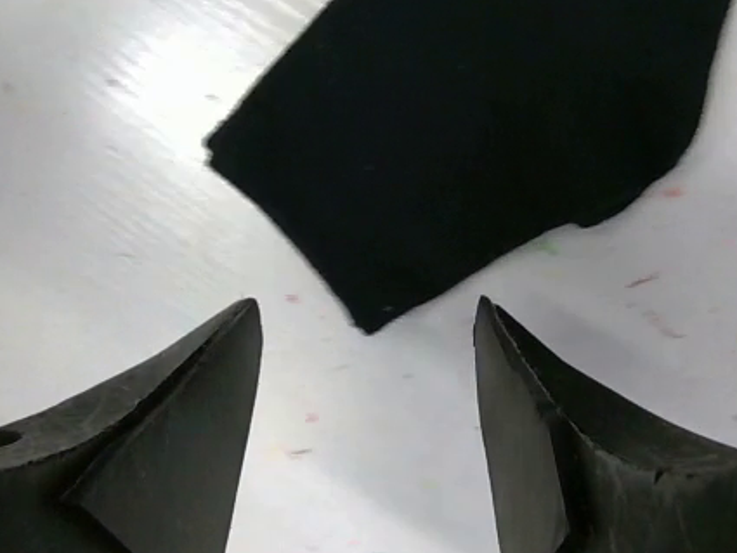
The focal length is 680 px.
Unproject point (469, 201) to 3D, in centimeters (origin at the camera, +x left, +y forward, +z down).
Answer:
(-2.9, 19.7, -2.2)

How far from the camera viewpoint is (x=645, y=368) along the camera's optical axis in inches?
8.18

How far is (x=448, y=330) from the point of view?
213mm

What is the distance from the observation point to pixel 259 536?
0.825ft

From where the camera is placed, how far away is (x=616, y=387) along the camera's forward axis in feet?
0.694

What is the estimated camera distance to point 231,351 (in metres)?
0.124

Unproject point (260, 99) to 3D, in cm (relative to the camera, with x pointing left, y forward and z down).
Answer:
(3.1, 19.8, -5.2)

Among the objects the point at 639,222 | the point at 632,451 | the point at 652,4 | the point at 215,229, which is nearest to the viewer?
the point at 632,451

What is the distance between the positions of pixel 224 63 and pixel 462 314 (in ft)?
0.339

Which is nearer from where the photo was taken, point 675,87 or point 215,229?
point 675,87

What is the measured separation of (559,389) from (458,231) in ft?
0.361

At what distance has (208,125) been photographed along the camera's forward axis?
0.203 metres

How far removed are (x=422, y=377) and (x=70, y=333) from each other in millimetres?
120

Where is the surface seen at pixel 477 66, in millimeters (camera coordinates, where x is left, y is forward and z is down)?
(-30, 183, -58)

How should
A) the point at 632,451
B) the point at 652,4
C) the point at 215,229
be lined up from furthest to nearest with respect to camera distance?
the point at 215,229 > the point at 652,4 > the point at 632,451

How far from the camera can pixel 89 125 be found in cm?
20.9

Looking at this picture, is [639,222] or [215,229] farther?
[215,229]

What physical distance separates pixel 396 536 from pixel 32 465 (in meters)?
0.198

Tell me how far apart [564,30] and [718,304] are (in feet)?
0.303

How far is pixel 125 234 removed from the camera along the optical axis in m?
0.220

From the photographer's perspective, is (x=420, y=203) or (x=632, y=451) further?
(x=420, y=203)

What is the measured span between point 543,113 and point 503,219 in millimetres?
32

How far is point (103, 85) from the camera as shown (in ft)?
0.670
